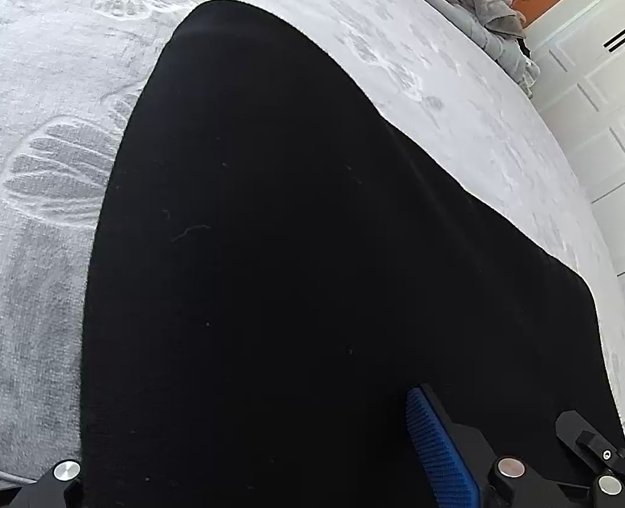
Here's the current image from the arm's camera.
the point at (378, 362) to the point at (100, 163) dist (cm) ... 12
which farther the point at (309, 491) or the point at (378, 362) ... point at (378, 362)
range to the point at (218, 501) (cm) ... 7
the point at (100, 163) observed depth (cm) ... 12
